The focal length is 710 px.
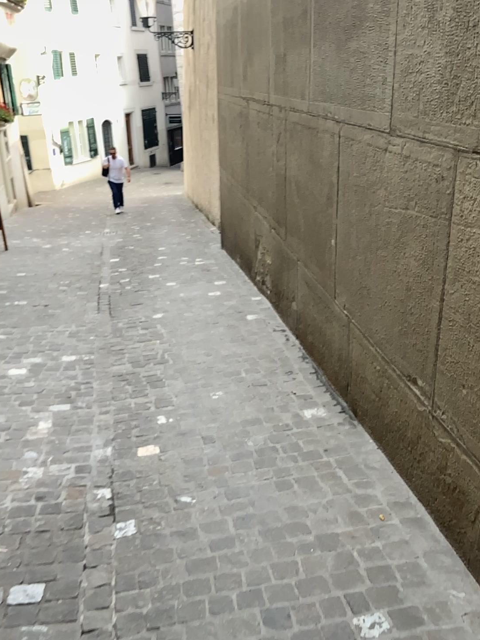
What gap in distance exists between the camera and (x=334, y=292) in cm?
362

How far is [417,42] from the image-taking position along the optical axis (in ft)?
7.84

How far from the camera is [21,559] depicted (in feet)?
8.19

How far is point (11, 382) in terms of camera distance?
4.24m

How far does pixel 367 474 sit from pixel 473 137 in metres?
1.44

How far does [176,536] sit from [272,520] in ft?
1.17

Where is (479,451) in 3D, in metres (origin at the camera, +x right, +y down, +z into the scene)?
(0.71, 0.39, 2.08)

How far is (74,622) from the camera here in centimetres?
217

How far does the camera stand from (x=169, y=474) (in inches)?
120

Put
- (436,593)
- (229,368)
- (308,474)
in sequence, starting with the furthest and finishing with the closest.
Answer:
1. (229,368)
2. (308,474)
3. (436,593)

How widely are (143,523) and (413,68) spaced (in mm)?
1912

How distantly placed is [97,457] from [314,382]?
52.5 inches

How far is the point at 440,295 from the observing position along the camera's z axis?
2.32m

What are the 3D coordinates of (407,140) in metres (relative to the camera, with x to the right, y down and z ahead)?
(0.60, -0.64, 2.54)

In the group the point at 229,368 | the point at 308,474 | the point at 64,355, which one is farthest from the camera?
the point at 64,355

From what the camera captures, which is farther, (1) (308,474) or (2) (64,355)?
(2) (64,355)

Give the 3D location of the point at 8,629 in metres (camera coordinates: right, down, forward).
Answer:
(-0.71, 0.94, 2.15)

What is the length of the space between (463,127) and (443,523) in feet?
4.34

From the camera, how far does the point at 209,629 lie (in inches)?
81.8

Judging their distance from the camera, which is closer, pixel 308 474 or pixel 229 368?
pixel 308 474

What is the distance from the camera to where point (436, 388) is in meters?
2.39

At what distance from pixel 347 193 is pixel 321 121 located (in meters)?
0.59

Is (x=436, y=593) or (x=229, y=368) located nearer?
(x=436, y=593)
